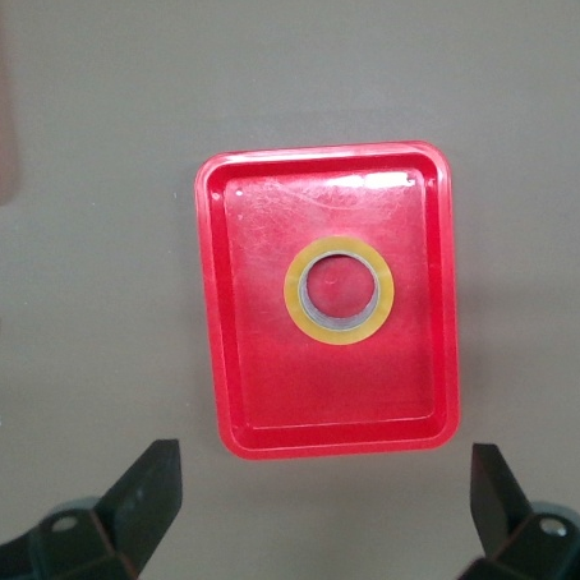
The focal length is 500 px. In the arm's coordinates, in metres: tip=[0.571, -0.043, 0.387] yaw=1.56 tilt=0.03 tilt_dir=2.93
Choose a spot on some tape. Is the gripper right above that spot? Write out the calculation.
Tape: pixel (330, 330)
Where the gripper would land: (348, 299)
Offset right in the image ≈ -0.019 m
Offset up in the image ≈ -0.025 m
Image right, in the arm's axes = (cos(yaw), sin(yaw)) = (cos(1.56), sin(1.56)) = (0.011, 1.000)
Image up, in the arm's axes = (-sin(yaw), cos(yaw)) = (-1.000, 0.011)
Move = offset right · image right + offset up · image up = -0.019 · (0.011, 1.000) + (-0.025) · (-1.000, 0.011) = (0.025, -0.019) m
Goal = tip + move = (0.571, -0.043) + (0.025, -0.019) = (0.596, -0.062) m
Distance to move = √(0.025² + (-0.019)²) = 0.031 m
Lined up (within 0.02 m)? 0.031 ≥ 0.02, so no
